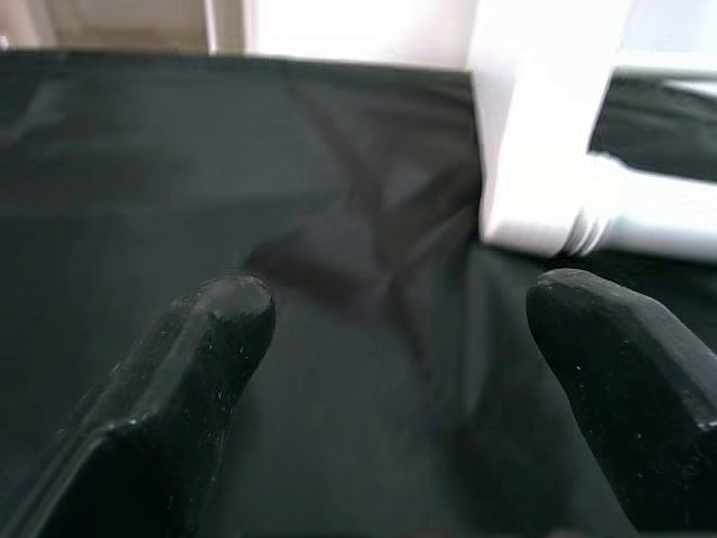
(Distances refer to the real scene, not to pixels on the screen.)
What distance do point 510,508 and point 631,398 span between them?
7.0 cm

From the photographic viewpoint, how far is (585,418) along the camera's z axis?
3.25 inches

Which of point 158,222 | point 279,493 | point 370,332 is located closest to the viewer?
point 279,493

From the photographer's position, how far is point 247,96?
395 mm

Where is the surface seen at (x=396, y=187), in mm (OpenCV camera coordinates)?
(20, -53, 281)

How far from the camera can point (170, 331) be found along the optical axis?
70 millimetres

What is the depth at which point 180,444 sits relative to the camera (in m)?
0.064

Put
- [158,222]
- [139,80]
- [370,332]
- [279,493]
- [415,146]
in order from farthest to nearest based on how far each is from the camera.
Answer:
1. [139,80]
2. [415,146]
3. [158,222]
4. [370,332]
5. [279,493]

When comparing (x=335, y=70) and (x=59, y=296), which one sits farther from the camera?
(x=335, y=70)

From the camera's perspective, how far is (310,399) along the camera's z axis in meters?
0.149

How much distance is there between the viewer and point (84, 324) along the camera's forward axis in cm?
17.0

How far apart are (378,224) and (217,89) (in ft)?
0.829

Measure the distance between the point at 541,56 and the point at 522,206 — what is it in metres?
0.069

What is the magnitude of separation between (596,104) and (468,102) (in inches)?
9.07

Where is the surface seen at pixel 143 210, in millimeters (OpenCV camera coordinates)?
(-114, -33, 233)

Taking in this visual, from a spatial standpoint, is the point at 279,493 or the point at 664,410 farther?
the point at 279,493

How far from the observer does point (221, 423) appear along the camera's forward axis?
0.255 feet

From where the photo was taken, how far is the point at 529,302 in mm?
101

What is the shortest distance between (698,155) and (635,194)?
0.888 feet

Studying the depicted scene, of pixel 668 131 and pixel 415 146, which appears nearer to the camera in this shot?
pixel 415 146

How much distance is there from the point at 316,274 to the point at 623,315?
145 millimetres

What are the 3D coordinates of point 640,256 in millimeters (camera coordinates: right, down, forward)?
(147, -10, 242)

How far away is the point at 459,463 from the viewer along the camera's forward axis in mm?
134
